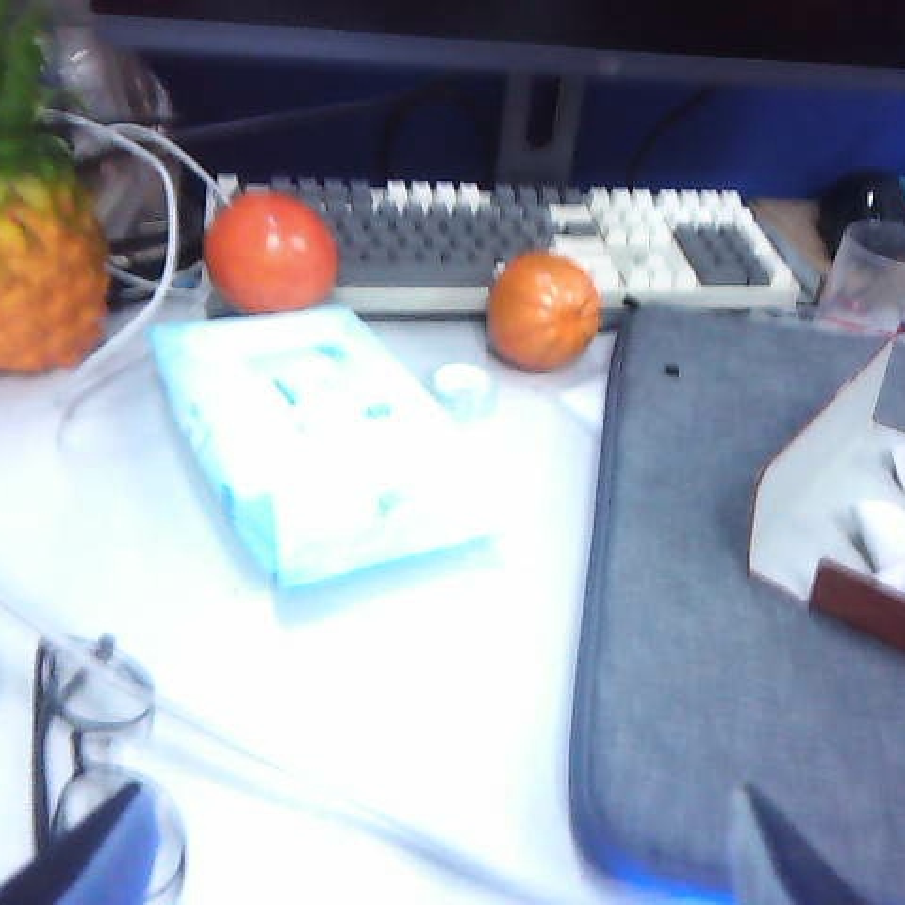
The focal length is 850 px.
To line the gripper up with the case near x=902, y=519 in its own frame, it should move 20 cm right and 16 cm down.
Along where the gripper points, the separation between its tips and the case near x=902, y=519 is 29 cm.
